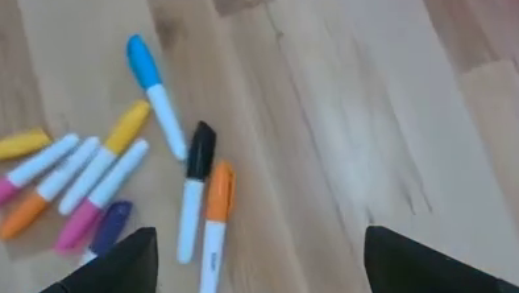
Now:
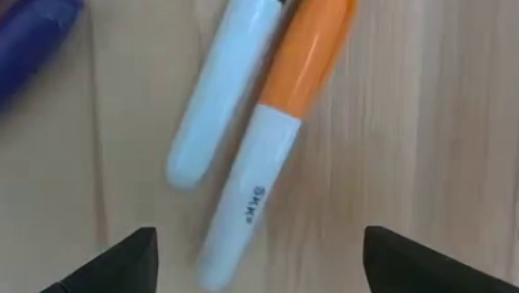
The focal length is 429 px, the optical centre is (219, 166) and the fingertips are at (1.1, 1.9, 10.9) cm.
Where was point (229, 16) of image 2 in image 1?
[185, 192]
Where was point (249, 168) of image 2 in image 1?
[208, 246]
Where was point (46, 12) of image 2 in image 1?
[119, 210]
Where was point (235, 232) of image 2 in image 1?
[209, 275]
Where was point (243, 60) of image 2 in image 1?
[194, 206]
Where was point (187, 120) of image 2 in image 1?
[179, 234]
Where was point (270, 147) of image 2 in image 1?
[215, 235]
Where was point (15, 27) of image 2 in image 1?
[110, 218]
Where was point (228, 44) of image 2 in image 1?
[187, 201]
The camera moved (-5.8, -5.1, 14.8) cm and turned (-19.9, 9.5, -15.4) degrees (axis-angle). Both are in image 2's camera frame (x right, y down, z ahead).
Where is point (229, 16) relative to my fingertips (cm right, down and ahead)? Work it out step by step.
In image 1: (185, 192)
Lens distortion: small
Corrected for the turn = (185, 192) rotated by (19.9, -9.5, 15.4) degrees = (124, 18)
Shift in x = 124 - 229 = -105 px
Pixels from centre = 124 - 219 = -95 px
Depth = (focal length * move right - pixels from centre * move ahead) / shift = (429 * (-5.8) - (-95) * 14.8) / (-105) = (-2488.2 - (-1406)) / (-105) = -1082.2 / (-105) = 10.3 cm
Right of the camera = (x - centre x) * depth / focal length = (229 - 219) * 10.3 / 429 = 0.2 cm
Down from the camera = (y - centre y) * depth / focal length = (16 - 166) * 10.3 / 429 = -3.6 cm
From the fingertips = (right, down, depth) - fingertips = (0.2, -3.6, 10.3) - (1.1, 1.9, 10.9) = (-0.9, -5.5, -0.6) cm
Between the fingers? no
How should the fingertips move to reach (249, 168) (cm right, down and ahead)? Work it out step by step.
In image 1: (208, 246)
Lens distortion: small
Corrected for the turn = (208, 246) rotated by (19.9, -9.5, 15.4) degrees = (135, 81)
Shift in x = 135 - 249 = -114 px
Pixels from centre = 135 - 219 = -84 px
Depth = (focal length * move right - pixels from centre * move ahead) / shift = (429 * (-5.8) - (-84) * 14.8) / (-114) = (-2488.2 - (-1243.2)) / (-114) = -1245 / (-114) = 10.9 cm
Right of the camera = (x - centre x) * depth / focal length = (249 - 219) * 10.9 / 429 = 0.8 cm
Down from the camera = (y - centre y) * depth / focal length = (168 - 166) * 10.9 / 429 = 0.1 cm
From the fingertips = (right, down, depth) - fingertips = (0.8, 0.1, 10.9) - (1.1, 1.9, 10.9) = (-0.3, -1.8, 0.0) cm
Between the fingers? maybe
